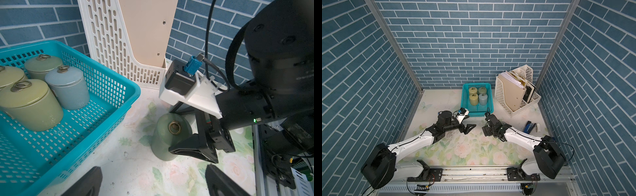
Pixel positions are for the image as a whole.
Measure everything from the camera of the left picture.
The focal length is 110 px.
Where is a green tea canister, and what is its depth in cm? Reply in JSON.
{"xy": [163, 136], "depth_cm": 21.9}
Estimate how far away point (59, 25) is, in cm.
38.0
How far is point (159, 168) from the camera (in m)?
0.259
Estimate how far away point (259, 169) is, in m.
0.302
